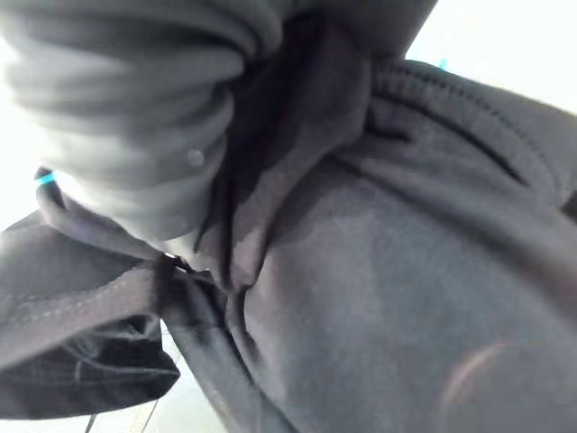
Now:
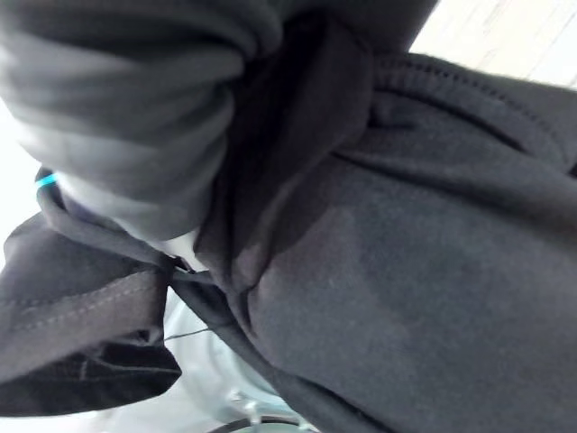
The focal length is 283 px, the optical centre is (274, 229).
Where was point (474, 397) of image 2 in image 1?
out of view
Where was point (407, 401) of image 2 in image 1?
out of view
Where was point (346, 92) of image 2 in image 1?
moved
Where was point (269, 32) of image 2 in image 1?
on the gripper
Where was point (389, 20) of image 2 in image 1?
on the gripper
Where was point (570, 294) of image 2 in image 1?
out of view
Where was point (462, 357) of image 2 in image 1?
out of view
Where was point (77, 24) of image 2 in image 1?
on the gripper
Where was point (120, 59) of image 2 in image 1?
on the gripper
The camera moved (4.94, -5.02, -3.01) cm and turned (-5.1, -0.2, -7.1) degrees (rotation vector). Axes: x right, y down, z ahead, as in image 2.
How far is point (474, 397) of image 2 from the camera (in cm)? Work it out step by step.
Match in image 1: out of view, so can't triangulate
Estimated depth ≈ 6.8 cm
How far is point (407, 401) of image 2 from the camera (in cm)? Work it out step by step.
Match in image 1: out of view, so can't triangulate
Estimated depth ≈ 7.7 cm
